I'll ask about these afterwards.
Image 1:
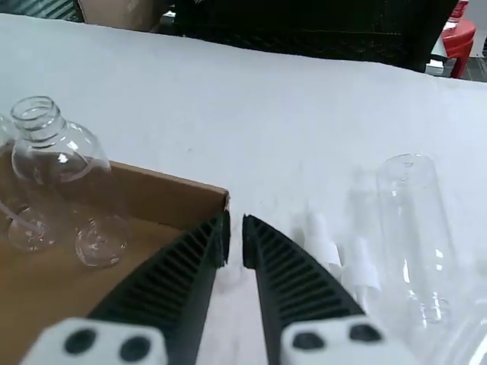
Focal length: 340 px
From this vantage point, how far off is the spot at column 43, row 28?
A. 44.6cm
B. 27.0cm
A.
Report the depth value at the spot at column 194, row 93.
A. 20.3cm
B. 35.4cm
B.
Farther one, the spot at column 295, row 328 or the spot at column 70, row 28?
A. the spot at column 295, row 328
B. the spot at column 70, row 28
B.
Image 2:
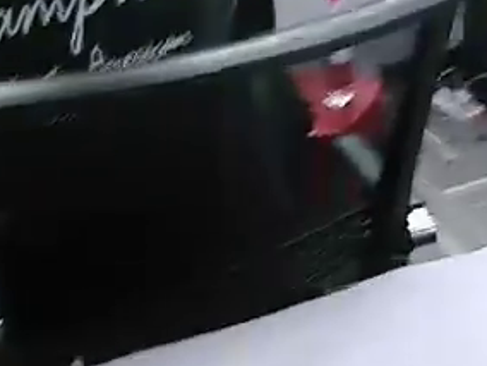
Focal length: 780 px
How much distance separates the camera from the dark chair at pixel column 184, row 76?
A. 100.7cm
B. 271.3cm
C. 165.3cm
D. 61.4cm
D.
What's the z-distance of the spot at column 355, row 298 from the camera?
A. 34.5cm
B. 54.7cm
B.
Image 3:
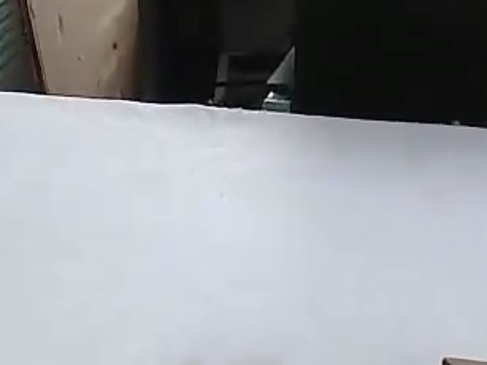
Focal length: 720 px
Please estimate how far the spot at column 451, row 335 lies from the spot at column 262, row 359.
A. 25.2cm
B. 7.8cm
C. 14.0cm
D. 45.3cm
B.
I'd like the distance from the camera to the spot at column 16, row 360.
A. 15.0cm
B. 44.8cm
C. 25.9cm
C.
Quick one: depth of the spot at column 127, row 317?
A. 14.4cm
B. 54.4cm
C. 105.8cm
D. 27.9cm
D.
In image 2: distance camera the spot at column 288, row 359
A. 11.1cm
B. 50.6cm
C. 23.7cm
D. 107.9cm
B.
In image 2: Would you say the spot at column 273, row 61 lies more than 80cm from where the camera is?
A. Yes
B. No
B.
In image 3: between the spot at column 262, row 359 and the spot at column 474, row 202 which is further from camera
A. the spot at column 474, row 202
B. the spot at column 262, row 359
A.
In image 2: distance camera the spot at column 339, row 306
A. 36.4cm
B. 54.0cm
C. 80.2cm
B.
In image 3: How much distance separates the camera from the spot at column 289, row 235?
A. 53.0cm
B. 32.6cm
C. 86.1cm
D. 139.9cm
B.
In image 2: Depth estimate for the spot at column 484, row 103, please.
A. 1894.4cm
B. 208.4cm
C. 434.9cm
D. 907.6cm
B.
